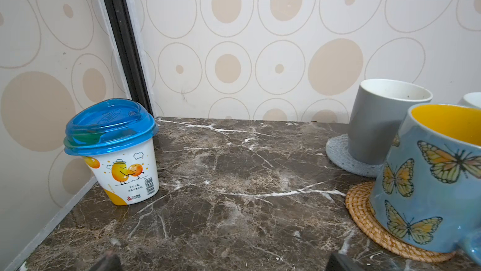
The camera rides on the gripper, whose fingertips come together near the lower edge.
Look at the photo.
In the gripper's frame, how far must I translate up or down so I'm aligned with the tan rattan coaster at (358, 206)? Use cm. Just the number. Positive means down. 8.8
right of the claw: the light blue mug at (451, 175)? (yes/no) yes
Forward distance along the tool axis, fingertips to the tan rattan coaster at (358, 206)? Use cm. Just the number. 13.7
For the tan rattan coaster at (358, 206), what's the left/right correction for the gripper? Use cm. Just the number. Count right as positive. 16.8
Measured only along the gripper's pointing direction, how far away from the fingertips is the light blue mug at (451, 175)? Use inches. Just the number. 2.9
